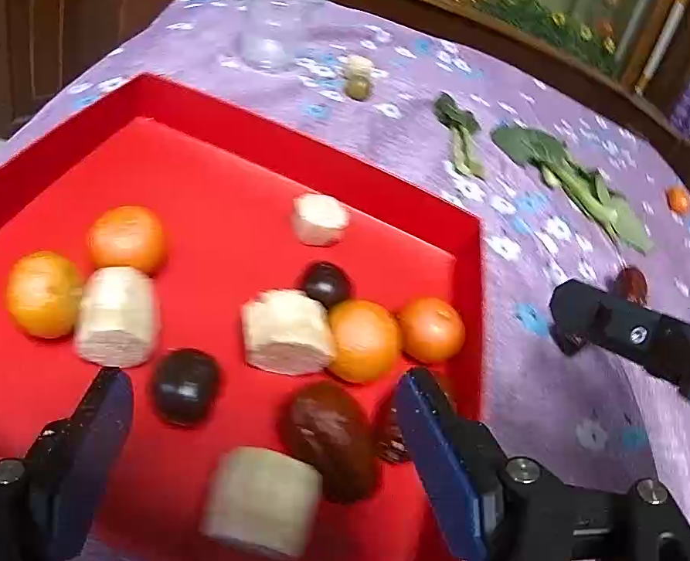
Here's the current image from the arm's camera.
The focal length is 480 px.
Depth to the surface at column 182, row 367, please. 157 millimetres
Which one's nearer, the surface at column 251, row 392 or the surface at column 94, row 557? the surface at column 94, row 557
Is the surface at column 153, row 255 nearer the camera than the surface at column 42, row 76, or is it the reverse? the surface at column 153, row 255
Compute the depth difference, the surface at column 607, row 103 minus the surface at column 378, row 372. 1174 millimetres
need distance the surface at column 42, row 76 to the surface at column 607, row 103 1882 millimetres
How long would a straight line from the surface at column 378, row 372 to the surface at column 94, row 557 be? 131 millimetres
